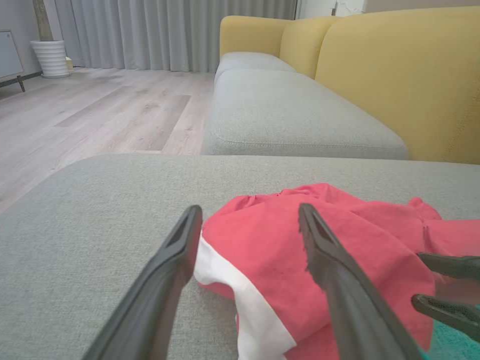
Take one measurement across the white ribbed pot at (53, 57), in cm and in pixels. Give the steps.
True size ~ 28.0 cm
Edge pixels: (38, 60), (65, 55)
Size in pixels = sqrt((65 - 38)**2 + (60 - 55)**2) = 27 px
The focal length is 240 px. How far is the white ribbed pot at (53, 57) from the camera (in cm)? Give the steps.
Depth = focal length * true size / size in pixels = 240 * 28.0 / 27 = 248.9 cm
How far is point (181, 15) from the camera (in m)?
3.048
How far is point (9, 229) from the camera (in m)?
0.264
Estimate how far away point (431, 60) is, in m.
0.639
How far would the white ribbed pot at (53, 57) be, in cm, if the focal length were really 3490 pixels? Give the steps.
Depth = focal length * true size / size in pixels = 3490 * 28.0 / 27 = 3619.3 cm
